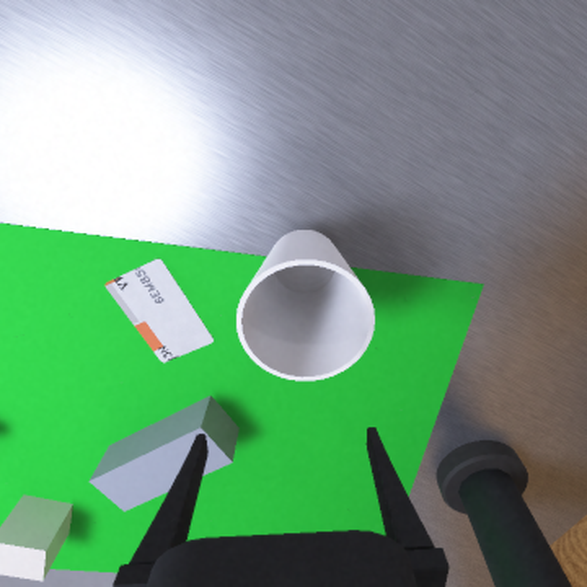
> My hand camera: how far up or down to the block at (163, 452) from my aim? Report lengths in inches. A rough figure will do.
Looks like 6 in down.
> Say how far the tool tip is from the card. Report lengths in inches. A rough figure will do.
It measures 9 in.
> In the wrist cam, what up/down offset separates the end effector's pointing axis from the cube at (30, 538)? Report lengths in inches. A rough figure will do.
10 in down.
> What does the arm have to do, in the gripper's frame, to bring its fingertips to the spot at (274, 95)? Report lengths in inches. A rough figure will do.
It's 0 in left, 5 in up and 7 in forward.
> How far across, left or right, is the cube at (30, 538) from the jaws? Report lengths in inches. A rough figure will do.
Maybe 10 in left.
